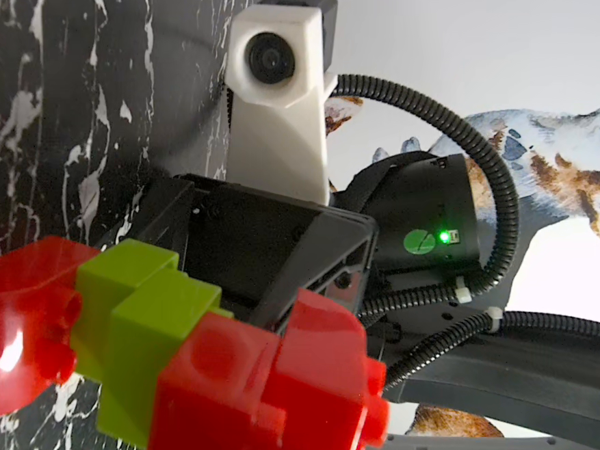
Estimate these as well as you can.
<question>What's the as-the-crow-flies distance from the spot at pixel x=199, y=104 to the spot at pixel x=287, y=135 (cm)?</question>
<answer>7.4</answer>
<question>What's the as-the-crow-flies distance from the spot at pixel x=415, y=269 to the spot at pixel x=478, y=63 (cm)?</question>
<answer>39.4</answer>
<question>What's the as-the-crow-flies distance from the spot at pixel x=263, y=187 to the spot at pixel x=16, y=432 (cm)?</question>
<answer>13.3</answer>
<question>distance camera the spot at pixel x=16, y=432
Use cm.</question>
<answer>13.1</answer>
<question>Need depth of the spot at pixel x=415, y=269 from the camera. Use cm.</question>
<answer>26.3</answer>
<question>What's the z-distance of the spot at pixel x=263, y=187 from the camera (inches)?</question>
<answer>8.3</answer>
